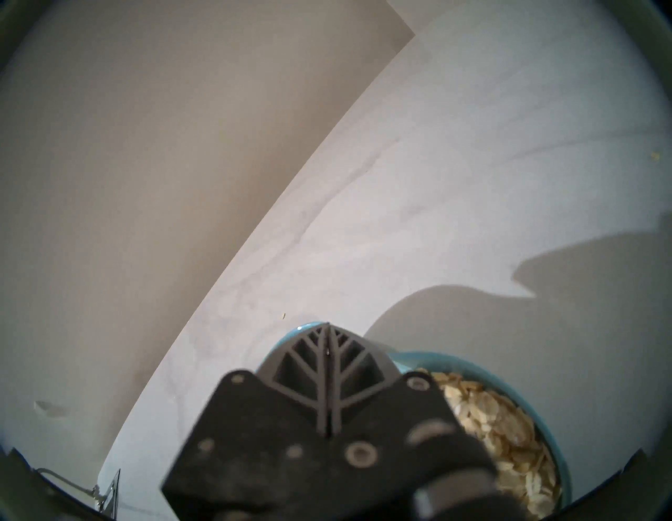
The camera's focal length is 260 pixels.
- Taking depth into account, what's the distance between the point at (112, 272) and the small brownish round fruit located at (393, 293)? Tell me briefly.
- I don't see a small brownish round fruit.
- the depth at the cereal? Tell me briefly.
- Approximately 7.4 cm.
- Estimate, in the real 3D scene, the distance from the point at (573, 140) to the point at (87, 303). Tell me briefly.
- About 119.2 cm apart.
